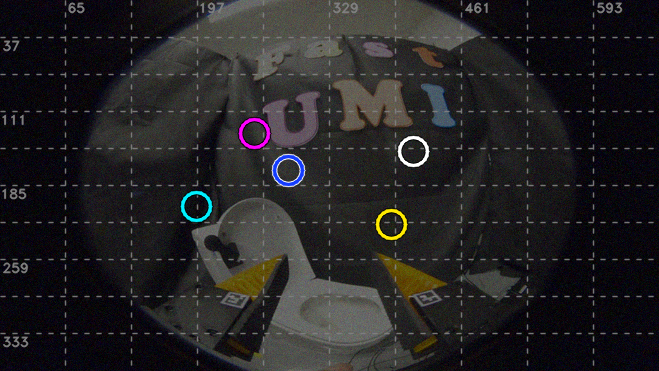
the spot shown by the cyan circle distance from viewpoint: 625 millimetres
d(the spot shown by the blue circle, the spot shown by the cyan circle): 521 millimetres
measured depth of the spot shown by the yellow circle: 744 millimetres
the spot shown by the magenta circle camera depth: 782 millimetres
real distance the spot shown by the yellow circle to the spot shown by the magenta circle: 876 millimetres
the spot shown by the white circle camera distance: 692 millimetres
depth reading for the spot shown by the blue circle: 784 millimetres
